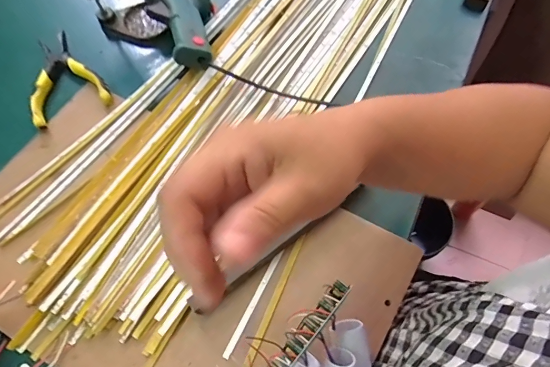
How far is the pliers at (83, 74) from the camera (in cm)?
46.1
